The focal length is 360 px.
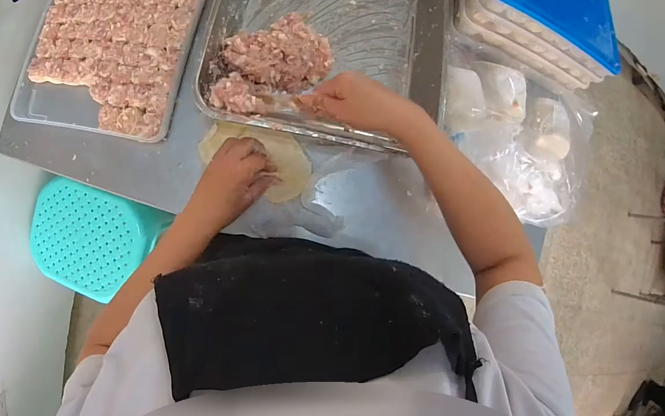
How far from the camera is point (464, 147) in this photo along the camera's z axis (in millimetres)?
450

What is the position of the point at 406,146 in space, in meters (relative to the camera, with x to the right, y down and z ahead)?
(0.082, -0.066, 0.377)

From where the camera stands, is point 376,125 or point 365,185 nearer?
point 376,125

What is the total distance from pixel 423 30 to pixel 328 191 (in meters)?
0.298

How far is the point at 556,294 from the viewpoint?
4.910ft

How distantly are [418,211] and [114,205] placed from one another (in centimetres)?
62.6

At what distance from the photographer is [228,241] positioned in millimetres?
465

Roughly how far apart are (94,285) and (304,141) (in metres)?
0.598

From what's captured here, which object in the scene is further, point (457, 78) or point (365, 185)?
point (365, 185)

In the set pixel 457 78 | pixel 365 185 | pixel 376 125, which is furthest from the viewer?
pixel 365 185

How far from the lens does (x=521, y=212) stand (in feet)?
1.626

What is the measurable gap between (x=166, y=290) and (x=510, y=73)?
21.52 inches

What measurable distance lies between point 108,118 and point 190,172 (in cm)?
14.9

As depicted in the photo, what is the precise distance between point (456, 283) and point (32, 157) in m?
0.740

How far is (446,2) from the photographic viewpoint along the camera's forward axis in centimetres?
45.9

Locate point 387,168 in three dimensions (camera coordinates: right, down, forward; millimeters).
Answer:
(82, -58, 525)

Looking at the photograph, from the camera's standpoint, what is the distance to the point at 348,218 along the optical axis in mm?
522

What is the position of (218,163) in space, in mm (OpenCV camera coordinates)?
(-136, -54, 412)

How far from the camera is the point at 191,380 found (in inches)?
7.66

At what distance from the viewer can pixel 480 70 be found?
49.5 cm

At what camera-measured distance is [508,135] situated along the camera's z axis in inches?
17.00

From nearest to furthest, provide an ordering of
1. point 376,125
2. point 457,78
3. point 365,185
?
point 376,125, point 457,78, point 365,185
